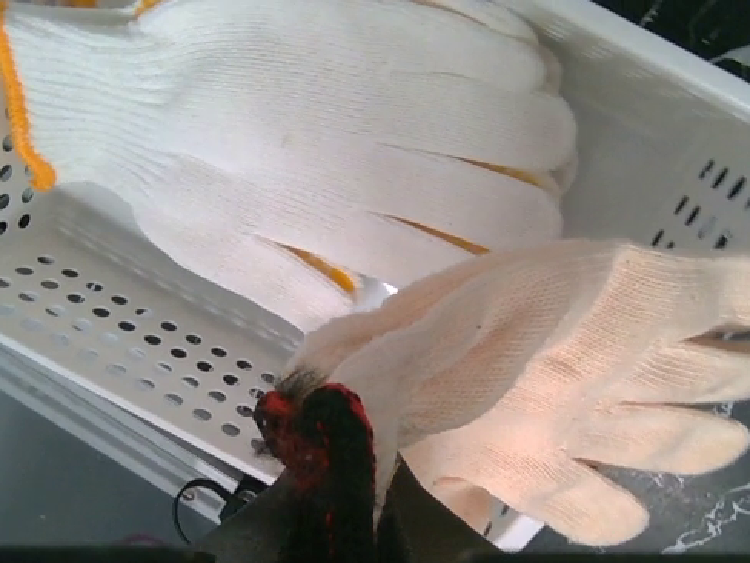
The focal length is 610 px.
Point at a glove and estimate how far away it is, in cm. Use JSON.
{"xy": [254, 125], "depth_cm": 24.4}
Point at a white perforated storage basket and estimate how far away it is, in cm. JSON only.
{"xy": [698, 160], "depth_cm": 23.0}
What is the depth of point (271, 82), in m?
0.234
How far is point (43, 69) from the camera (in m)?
0.235
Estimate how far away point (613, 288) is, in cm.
14.3
